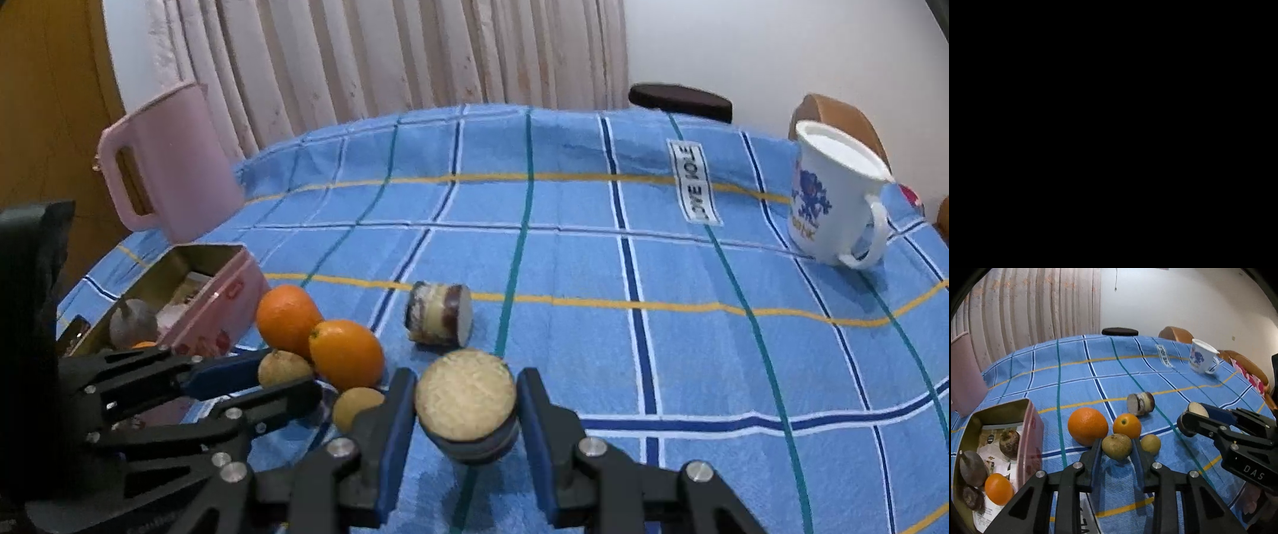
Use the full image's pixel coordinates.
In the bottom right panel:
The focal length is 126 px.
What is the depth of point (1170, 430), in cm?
17.1
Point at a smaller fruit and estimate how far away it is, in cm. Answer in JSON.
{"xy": [1150, 444], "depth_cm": 13.2}
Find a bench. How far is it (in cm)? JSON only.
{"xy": [1120, 331], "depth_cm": 170.5}
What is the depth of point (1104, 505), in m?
0.097
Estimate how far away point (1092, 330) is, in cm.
190.6
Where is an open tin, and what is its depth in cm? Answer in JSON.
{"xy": [1031, 423], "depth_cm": 12.5}
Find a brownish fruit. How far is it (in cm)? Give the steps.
Location: (1117, 446)
Endpoints: (1103, 452), (1131, 442)
Apparent size = √((1131 − 1103)² + (452 − 442)²) = 30 px
True size ≈ 2.7 cm
Depth = focal length × true size / apparent size = 126 × 2.7 / 30 = 11.3 cm
